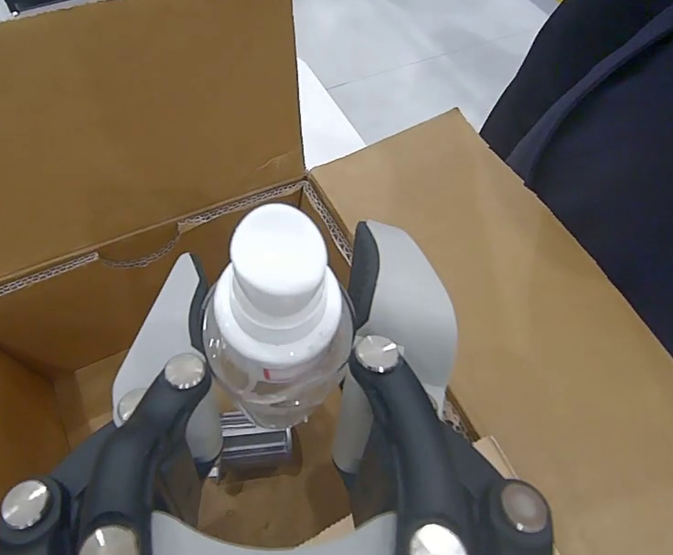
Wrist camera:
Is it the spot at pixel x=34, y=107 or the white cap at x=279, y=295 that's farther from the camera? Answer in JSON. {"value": "spot at pixel x=34, y=107"}
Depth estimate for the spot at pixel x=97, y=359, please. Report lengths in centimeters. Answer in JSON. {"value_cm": 34.1}
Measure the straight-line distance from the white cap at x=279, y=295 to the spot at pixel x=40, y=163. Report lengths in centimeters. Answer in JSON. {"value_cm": 18.4}
